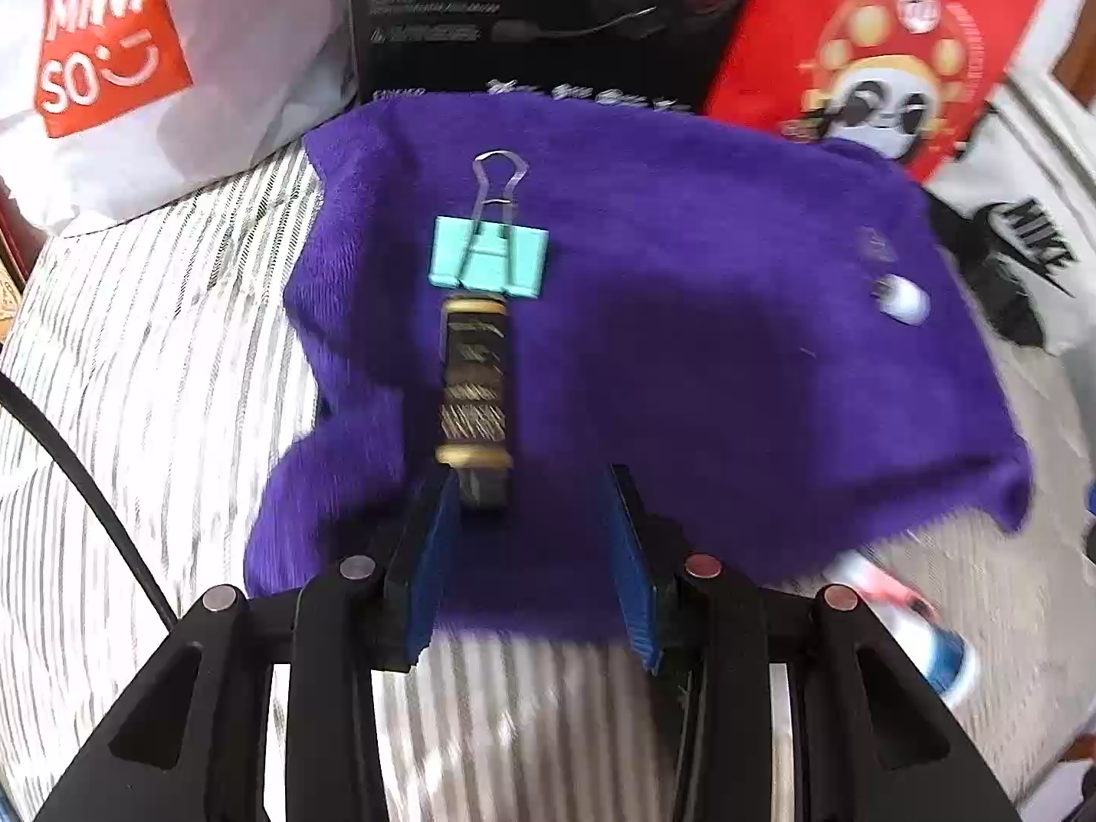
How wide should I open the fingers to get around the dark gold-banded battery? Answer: 2.1 cm
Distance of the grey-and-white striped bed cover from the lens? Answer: 16.1 cm
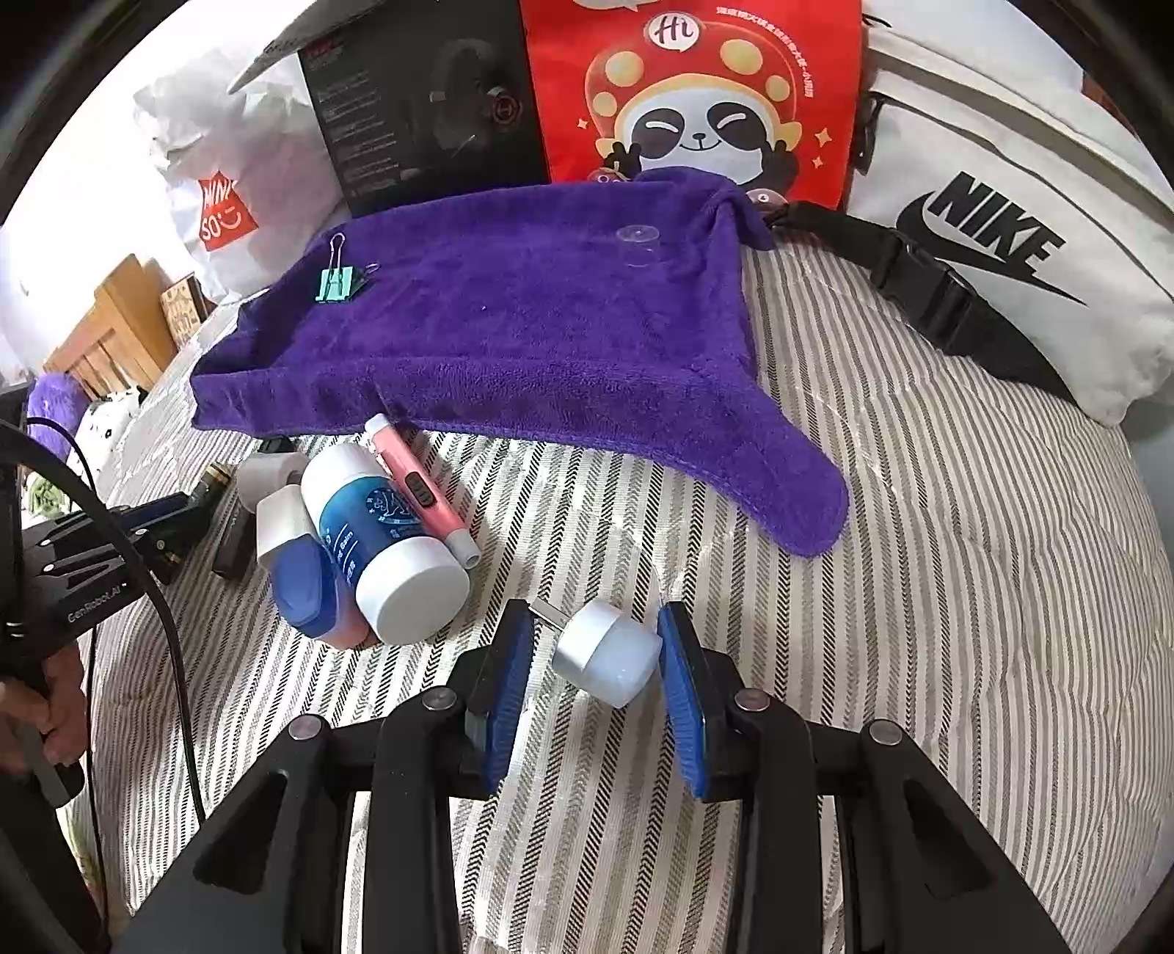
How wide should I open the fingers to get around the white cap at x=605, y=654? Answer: 2.4 cm
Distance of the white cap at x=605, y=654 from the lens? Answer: 10.5 cm
